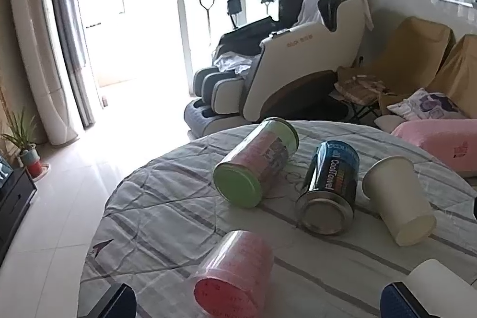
(1) Switching this landscape shot to portrait by rotating it 90 degrees to the right, is the white cup at (391,185) above or below the pink cup at (229,285)?
Solution: below
(2) Scanning this image left to right, as in English, would you reach the white cup at (391,185) before or after the centre?
Solution: after
(3) Cropping in from just one edge, from which edge, bottom or top, would the white cup at (391,185) survive longer than the pink cup at (229,285)?
Solution: bottom
(4) Compared with the pink cup at (229,285), does the white cup at (391,185) have more room between it and the photo's bottom edge?
Solution: yes
